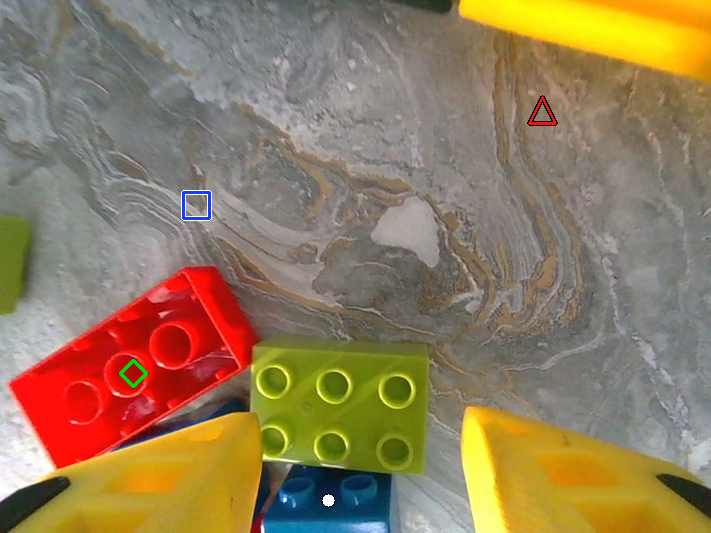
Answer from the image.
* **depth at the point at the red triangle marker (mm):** 126
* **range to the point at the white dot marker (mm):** 109
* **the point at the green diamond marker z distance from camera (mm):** 122
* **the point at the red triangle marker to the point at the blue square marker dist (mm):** 110
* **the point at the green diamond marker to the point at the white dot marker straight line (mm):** 64
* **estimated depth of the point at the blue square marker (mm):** 139
